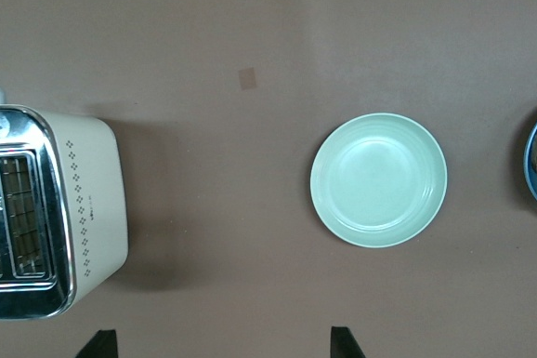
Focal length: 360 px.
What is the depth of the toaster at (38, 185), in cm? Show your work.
Real span ≈ 23.7 cm
Edge pixels: (38, 111), (38, 317)
Span in the image = 317 - 111 = 206 px
Depth = focal length × real span / span in the image = 360 × 23.7 / 206 = 41.4 cm
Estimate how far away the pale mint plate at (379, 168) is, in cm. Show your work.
Real span ≈ 20.0 cm
Edge pixels: (310, 180), (446, 180)
Span in the image = 446 - 310 = 136 px
Depth = focal length × real span / span in the image = 360 × 20.0 / 136 = 52.9 cm
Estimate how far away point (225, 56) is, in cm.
53.9
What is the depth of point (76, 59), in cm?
55.3
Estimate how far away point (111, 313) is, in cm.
61.3
